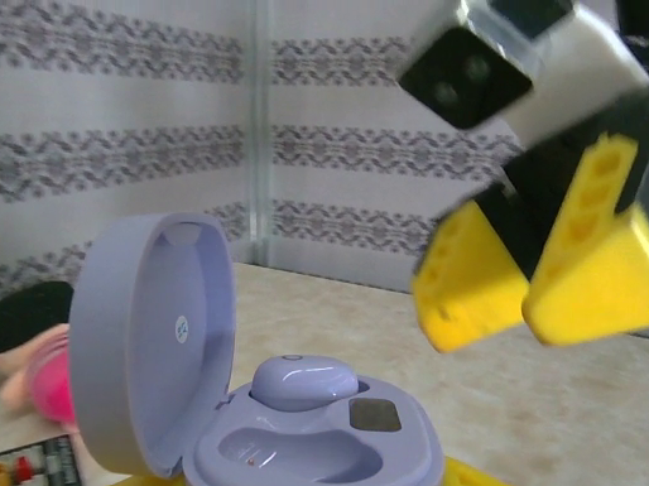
Operator: Which horizontal direction does the seated lavender earbud take toward the lid in this image, right or left?
a. right b. left
Robot: b. left
Operator: The lavender charging case at (309, 466) stays put; if you carried the lid there, would you move it right or left across the image?
a. left b. right
Robot: b. right
Operator: In the wrist camera image, which vertical direction is the lavender charging case at (309, 466) from the seated lavender earbud? Choose down or up.
a. down b. up
Robot: a. down
Operator: In the image, should the lid move up or down to reach the lavender charging case at (309, 466)?
a. up b. down
Robot: b. down
